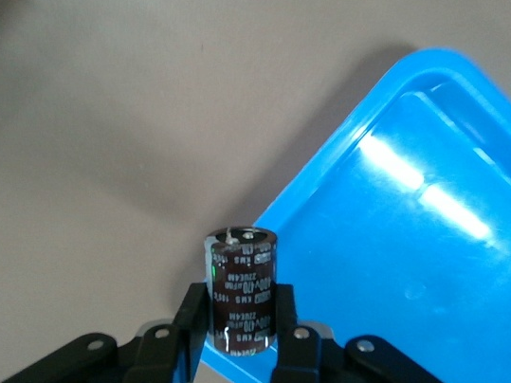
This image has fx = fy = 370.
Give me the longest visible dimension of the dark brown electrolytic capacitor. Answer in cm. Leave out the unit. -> 5.1
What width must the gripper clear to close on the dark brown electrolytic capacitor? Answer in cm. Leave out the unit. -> 2.6
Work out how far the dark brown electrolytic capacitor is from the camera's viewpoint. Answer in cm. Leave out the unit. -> 14.3
